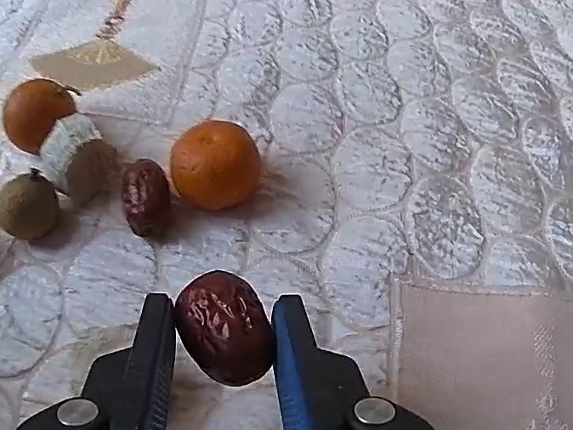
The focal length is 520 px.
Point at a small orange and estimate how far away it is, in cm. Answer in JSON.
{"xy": [215, 161], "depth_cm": 17.7}
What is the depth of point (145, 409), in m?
0.082
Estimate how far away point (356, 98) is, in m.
0.225
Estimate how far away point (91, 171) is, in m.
0.193
